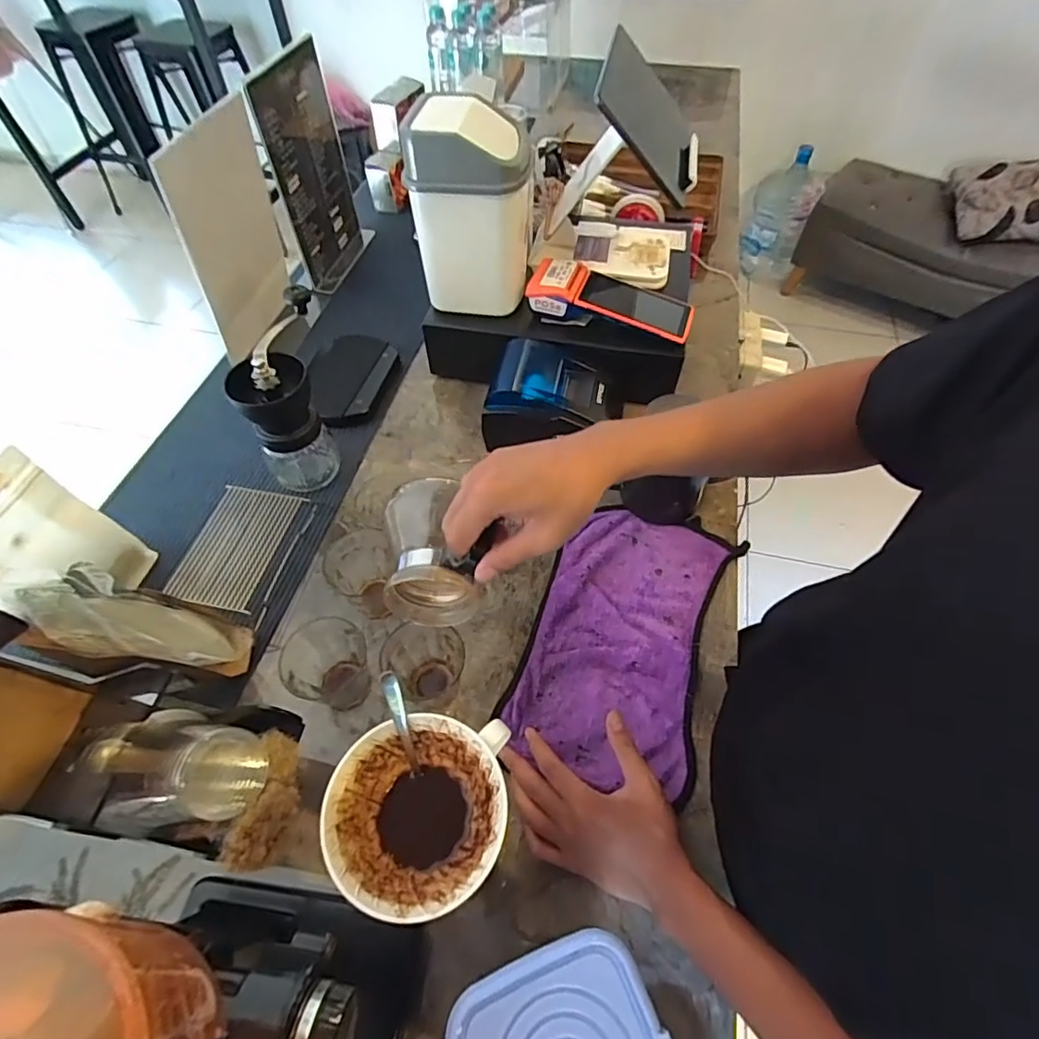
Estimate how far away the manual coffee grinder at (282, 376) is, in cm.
68.0
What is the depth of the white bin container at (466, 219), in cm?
69.6
